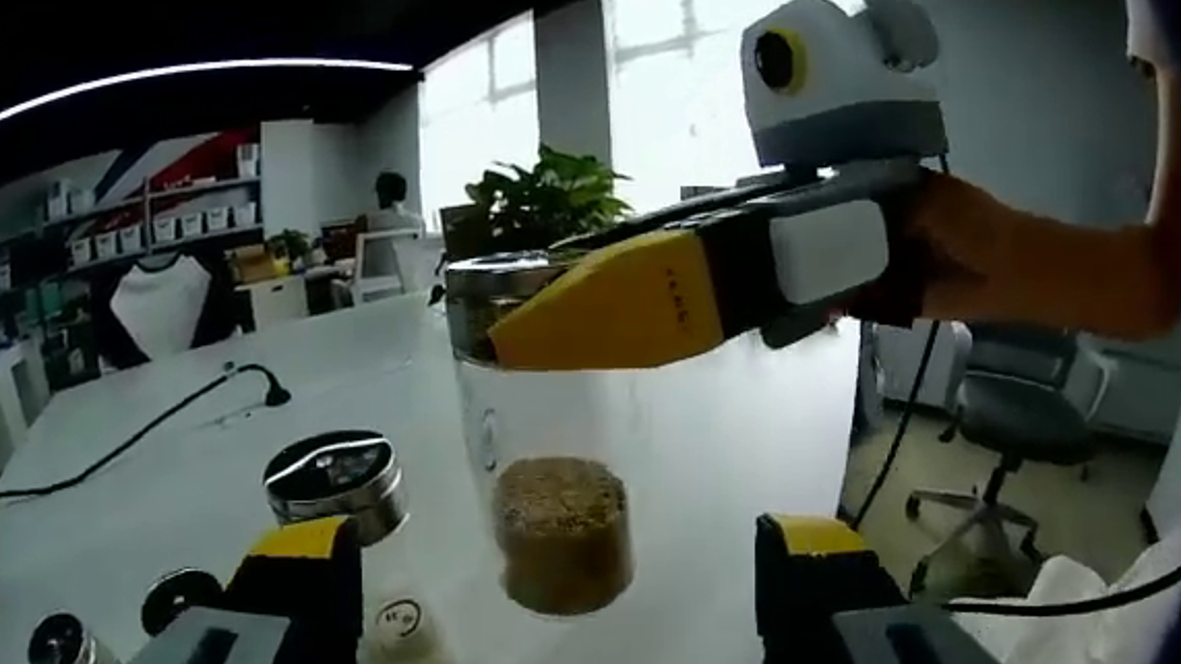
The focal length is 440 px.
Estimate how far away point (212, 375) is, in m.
0.581
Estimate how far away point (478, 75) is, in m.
3.218
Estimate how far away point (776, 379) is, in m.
0.480
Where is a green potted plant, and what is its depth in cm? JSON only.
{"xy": [551, 201], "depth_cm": 88.0}
